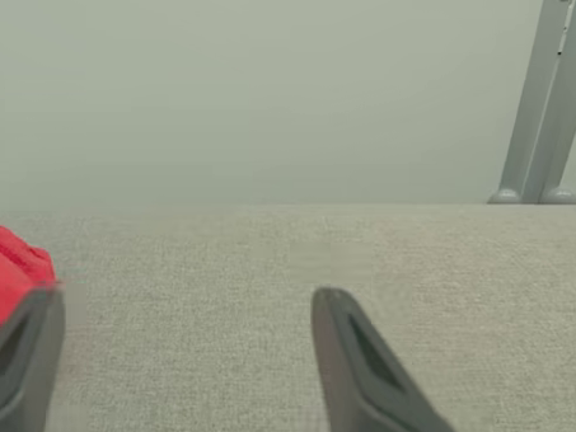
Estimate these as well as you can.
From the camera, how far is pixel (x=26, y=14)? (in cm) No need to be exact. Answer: Approx. 68 cm
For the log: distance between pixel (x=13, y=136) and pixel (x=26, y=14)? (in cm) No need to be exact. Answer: Approx. 15 cm
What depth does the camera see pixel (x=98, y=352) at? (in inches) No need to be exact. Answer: Approx. 12 in
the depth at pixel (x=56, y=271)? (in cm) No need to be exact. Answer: Approx. 38 cm
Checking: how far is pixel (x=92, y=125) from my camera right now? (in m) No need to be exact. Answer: Approx. 0.74 m
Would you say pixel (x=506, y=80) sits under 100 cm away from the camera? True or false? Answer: True
